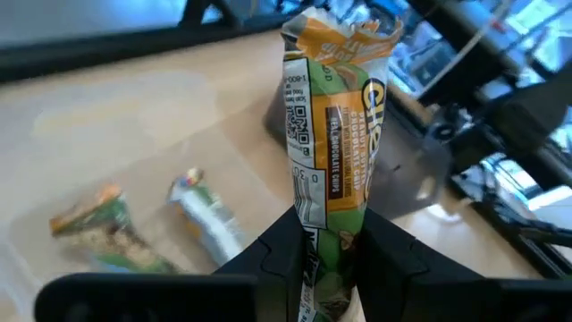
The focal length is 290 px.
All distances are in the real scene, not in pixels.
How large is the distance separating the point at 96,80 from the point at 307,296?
26.6 centimetres

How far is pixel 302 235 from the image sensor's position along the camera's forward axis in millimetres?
82

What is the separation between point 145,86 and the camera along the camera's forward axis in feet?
0.919

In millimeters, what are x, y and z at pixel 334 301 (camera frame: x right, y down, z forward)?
(14, 42, 88)

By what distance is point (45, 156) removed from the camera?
19.8cm

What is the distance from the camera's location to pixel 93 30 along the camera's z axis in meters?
0.283

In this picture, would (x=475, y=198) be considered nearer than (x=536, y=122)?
No

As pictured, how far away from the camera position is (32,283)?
0.158 m

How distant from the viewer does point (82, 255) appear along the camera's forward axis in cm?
17.3

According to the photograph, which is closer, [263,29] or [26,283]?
[26,283]

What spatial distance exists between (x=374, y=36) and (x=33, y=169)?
0.741 ft

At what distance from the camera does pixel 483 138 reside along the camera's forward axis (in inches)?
16.73

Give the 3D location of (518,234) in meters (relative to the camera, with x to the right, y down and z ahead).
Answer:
(0.365, 0.112, 0.454)

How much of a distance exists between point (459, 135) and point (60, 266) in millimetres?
502

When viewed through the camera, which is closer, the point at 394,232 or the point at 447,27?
the point at 394,232

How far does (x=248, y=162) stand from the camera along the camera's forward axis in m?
0.294

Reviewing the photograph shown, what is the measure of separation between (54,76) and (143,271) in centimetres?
18.4
